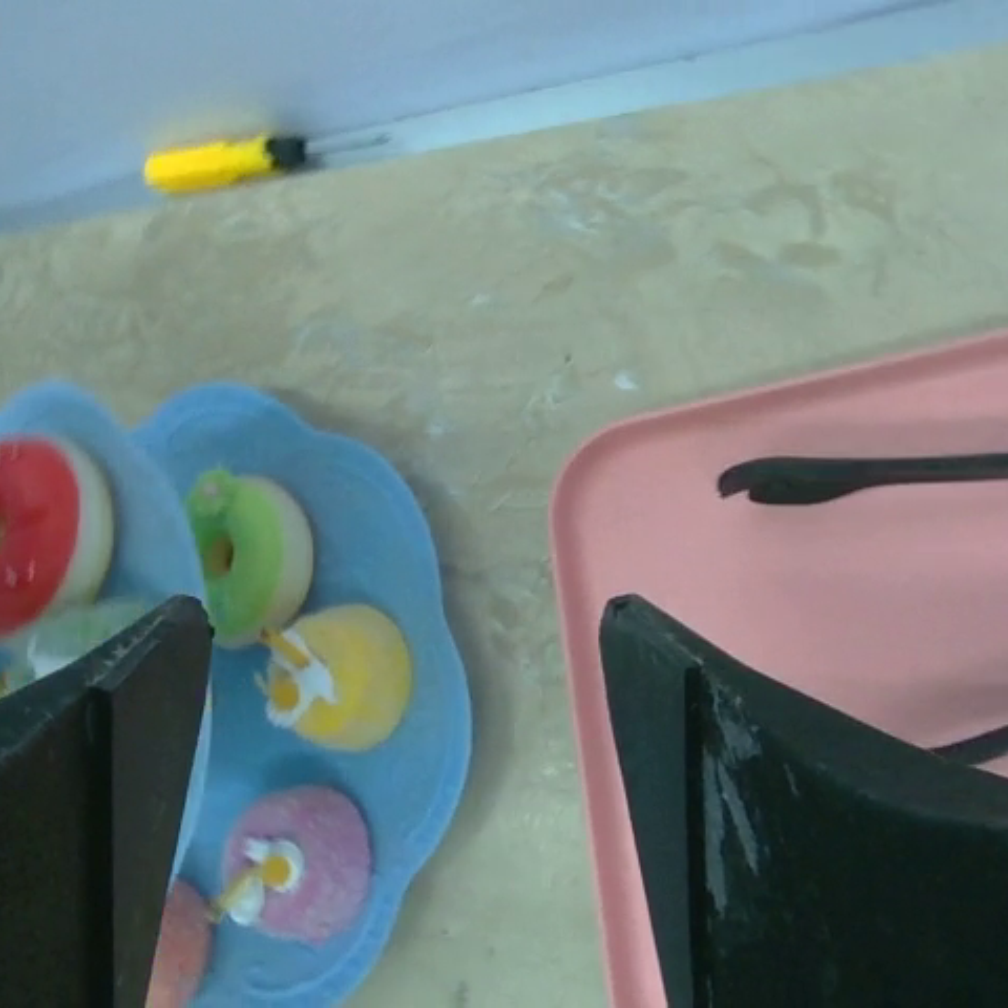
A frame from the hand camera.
> Reading the picture like a line of English text, which of the yellow cake @ column 345, row 673 or the red doughnut @ column 7, row 532 would you reach first?
the red doughnut
> Starting from the centre of the picture, which direction leads toward the purple cake @ column 303, row 862, left or right?
left
> Tracing a straight line with your finger from the yellow cake @ column 345, row 673 toward the red doughnut @ column 7, row 532, do you move left or right?
left
> Suppose the pink tray @ column 977, row 589 and a cup placed at the exact middle of the image trade positions. Which way does the cup travel, right or left?
right
> From which side should air be blown at the purple cake @ column 303, row 862 to move it away from the photo's middle, left or right?
right
> Is a small rightward camera yaw a good way to centre the pink tray @ column 977, row 589?
yes
